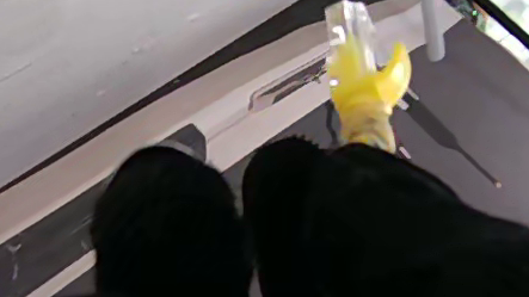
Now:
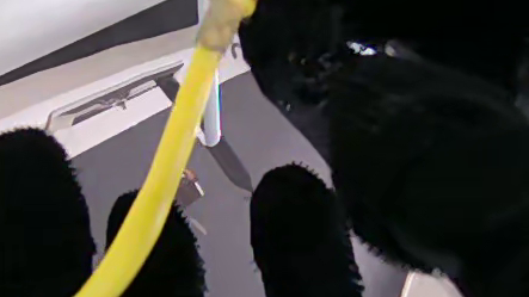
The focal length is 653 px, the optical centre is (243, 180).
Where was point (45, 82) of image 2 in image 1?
[247, 63]
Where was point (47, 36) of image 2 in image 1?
[247, 9]
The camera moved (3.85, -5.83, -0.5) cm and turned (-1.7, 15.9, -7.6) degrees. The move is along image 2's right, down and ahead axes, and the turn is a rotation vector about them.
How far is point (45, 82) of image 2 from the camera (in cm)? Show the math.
Match in image 1: (247, 63)
Lens distortion: small
With the camera's turn undone = (247, 63) rotated by (1.7, -15.9, 7.6) degrees = (79, 28)
Disparity in y = 28 − 82 = -54 px
Pixels from centre = 28 − 180 = -152 px
Depth = (focal length × move down − pixels from centre × move ahead) ÷ disparity = (653 × (-5.83) − (-152) × (-0.5)) ÷ (-54) = (-3806.99 − 76) ÷ (-54) = -3882.99 ÷ (-54) = 71.9 cm
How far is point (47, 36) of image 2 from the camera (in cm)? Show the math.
Match in image 1: (247, 9)
Lens distortion: small
With the camera's turn undone = (247, 9) rotated by (1.7, -15.9, 7.6) degrees = (87, -28)
Disparity in y = -28 − 36 = -64 px
Pixels from centre = -28 − 180 = -208 px
Depth = (focal length × move down − pixels from centre × move ahead) ÷ disparity = (653 × (-5.83) − (-208) × (-0.5)) ÷ (-64) = (-3806.99 − 104) ÷ (-64) = -3910.99 ÷ (-64) = 61.1 cm
